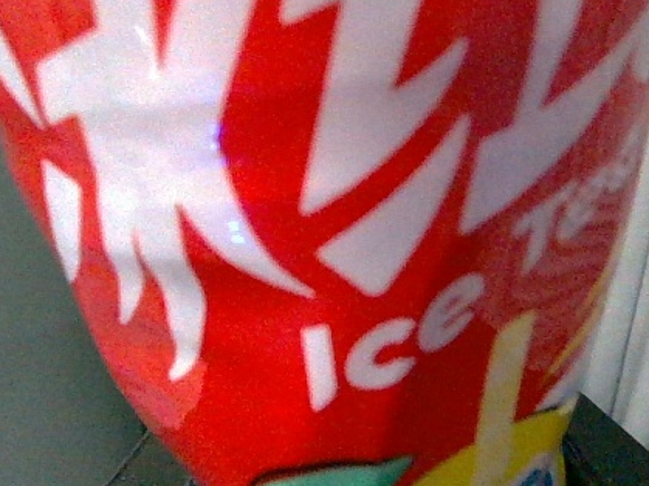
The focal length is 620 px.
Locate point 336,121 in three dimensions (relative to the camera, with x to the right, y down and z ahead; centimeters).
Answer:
(0.1, -0.9, 4.6)

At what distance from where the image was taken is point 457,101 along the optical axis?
4.7cm

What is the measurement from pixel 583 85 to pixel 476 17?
1.3 cm

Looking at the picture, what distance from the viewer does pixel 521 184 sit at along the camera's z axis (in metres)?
0.052

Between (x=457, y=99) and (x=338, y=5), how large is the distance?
0.012m

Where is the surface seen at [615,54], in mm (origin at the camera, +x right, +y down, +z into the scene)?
(25, -16, 51)

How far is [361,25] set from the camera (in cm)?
4.4

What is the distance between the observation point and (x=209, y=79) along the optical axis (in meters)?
0.045

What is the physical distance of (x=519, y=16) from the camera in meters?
0.046

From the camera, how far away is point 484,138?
0.161 feet

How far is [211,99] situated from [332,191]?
0.012 m

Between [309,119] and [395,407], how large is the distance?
2.8 cm

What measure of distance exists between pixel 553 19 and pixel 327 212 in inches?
0.91

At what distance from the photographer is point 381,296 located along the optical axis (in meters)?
0.052

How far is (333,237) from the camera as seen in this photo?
0.164ft

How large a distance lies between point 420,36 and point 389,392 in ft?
0.101

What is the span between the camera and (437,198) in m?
0.050

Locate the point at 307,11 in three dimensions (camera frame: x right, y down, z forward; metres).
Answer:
(-0.001, -0.016, 0.043)
